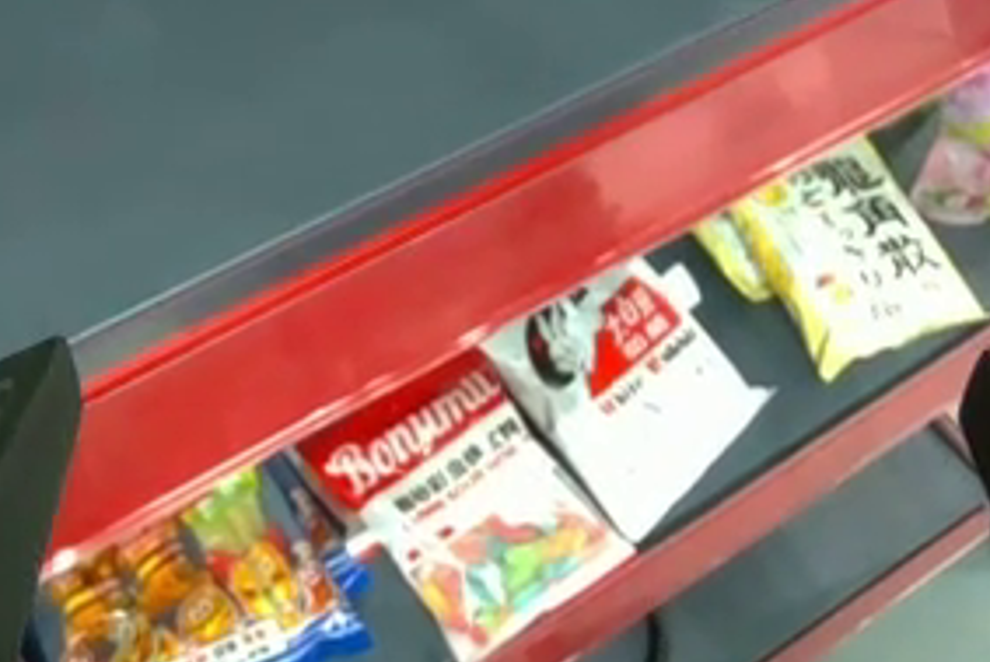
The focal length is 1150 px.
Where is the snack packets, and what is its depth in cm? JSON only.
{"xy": [481, 488], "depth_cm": 67.7}
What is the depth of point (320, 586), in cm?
64.9
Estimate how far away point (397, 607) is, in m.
0.671
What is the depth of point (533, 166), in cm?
29.3
